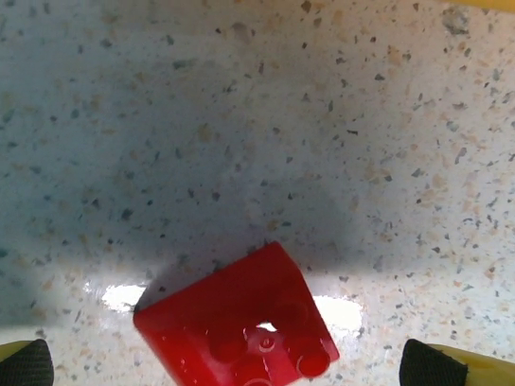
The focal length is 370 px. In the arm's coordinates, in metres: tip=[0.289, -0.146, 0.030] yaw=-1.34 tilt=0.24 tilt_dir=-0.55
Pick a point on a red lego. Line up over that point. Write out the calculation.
Red lego: pixel (241, 333)
Going straight down, the gripper lands at: (225, 356)
Offset right in the image ≈ 0.005 m
Offset up in the image ≈ 0.006 m
Image right, in the arm's axes = (cos(yaw), sin(yaw)) = (cos(-1.34), sin(-1.34)) = (0.229, -0.973)
Image up, in the arm's axes = (-sin(yaw), cos(yaw)) = (0.973, 0.229)
Move = offset right × image right + offset up × image up = 0.005 × (0.229, -0.973) + 0.006 × (0.973, 0.229) = (0.007, -0.003) m
New position = tip + move = (0.289, -0.146) + (0.007, -0.003) = (0.296, -0.149) m
Length of the move = √(0.007² + (-0.003)²) = 0.008 m
Lined up before moving (within 0.02 m)? 0.008 < 0.02, so yes
